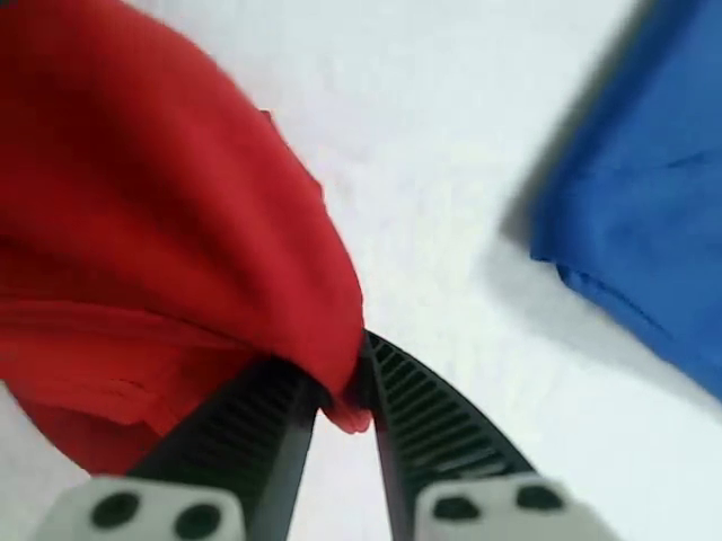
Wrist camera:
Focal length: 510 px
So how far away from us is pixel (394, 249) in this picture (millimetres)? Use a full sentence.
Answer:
The distance between the lens and pixel (394, 249) is 188 mm.
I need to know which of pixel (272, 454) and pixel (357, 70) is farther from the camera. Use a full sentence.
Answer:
Between pixel (272, 454) and pixel (357, 70), the object deeper in the scene is pixel (357, 70).
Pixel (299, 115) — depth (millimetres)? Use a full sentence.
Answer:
The photo places pixel (299, 115) at a depth of 179 mm.
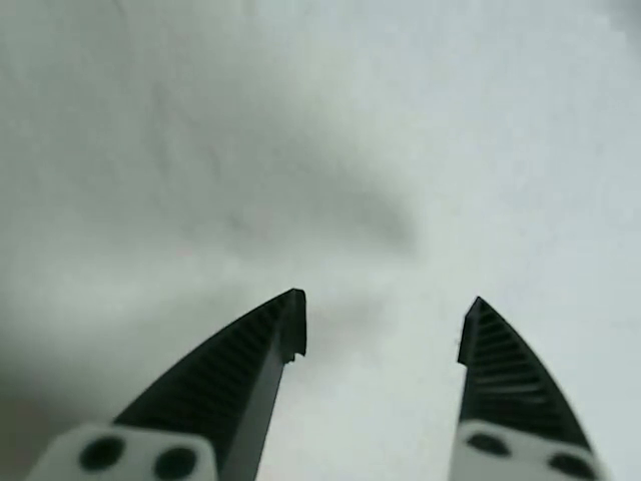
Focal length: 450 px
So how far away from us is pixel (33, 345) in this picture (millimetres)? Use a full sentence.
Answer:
The distance between the lens and pixel (33, 345) is 146 mm.
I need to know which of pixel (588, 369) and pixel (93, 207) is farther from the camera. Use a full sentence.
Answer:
Between pixel (588, 369) and pixel (93, 207), the object deeper in the scene is pixel (588, 369).
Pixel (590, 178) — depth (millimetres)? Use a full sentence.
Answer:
The photo places pixel (590, 178) at a depth of 146 mm.
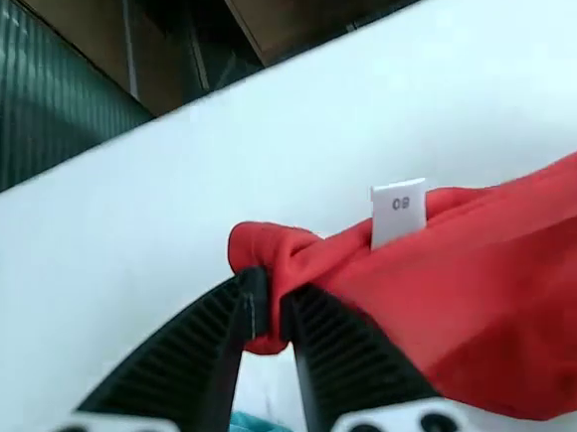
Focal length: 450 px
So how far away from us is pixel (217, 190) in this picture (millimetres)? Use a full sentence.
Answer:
The distance between the lens and pixel (217, 190) is 381 mm.
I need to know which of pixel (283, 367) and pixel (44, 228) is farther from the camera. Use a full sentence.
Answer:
Between pixel (283, 367) and pixel (44, 228), the object deeper in the scene is pixel (44, 228).
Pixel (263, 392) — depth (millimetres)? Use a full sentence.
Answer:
The photo places pixel (263, 392) at a depth of 320 mm.
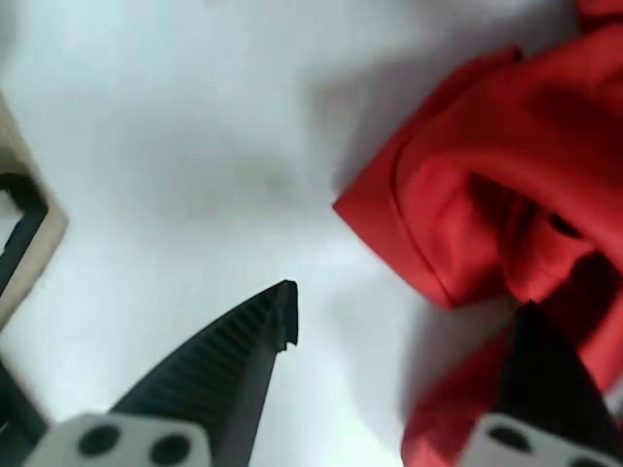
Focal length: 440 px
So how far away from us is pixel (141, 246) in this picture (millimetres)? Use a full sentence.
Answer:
The distance between the lens and pixel (141, 246) is 156 mm.
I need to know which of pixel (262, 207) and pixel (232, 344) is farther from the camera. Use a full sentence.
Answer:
Between pixel (262, 207) and pixel (232, 344), the object deeper in the scene is pixel (262, 207).
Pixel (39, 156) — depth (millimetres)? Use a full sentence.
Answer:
The photo places pixel (39, 156) at a depth of 146 mm.
